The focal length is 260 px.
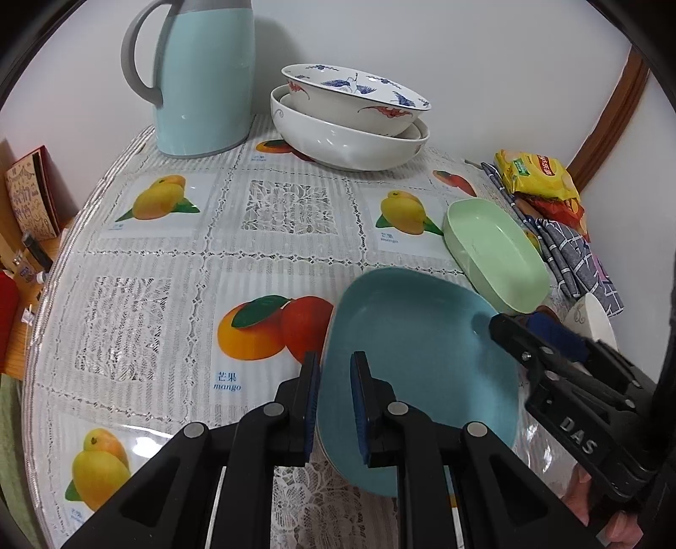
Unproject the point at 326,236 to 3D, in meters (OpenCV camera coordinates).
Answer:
(-0.006, -0.048, 0.212)

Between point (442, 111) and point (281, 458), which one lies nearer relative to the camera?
point (281, 458)

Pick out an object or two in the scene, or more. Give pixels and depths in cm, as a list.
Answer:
- worktop [169,262]: 16.7 cm

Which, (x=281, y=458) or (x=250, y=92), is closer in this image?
(x=281, y=458)

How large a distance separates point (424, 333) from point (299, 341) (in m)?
0.08

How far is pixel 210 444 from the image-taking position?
0.06m

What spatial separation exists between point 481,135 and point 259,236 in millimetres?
489

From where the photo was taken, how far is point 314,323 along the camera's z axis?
0.17 m

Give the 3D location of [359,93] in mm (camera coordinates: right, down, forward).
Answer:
(37, -291, 294)

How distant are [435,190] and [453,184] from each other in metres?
0.06

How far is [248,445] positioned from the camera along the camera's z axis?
60 mm

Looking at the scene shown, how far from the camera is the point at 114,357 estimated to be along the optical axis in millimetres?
123

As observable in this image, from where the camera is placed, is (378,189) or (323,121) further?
(378,189)

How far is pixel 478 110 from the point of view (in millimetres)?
341

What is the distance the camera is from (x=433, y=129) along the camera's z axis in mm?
382

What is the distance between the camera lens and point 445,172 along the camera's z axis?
13.77 inches

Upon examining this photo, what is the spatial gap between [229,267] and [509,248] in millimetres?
325

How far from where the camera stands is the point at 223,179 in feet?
0.74
